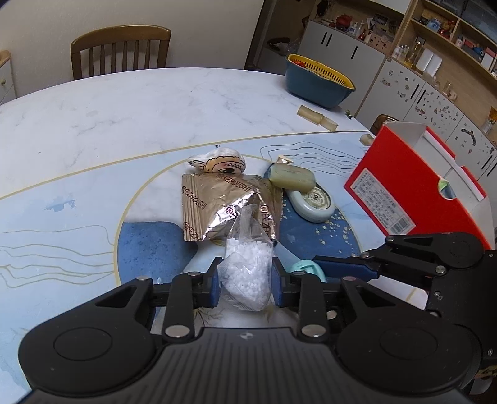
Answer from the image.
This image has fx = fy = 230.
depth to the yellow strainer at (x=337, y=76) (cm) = 52.5
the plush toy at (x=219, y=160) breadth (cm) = 2.6
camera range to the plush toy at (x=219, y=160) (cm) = 21.6
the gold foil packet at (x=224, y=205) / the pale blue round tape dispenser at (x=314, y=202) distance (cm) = 11.1
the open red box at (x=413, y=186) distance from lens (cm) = 21.8
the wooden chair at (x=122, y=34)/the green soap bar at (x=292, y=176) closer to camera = green soap bar
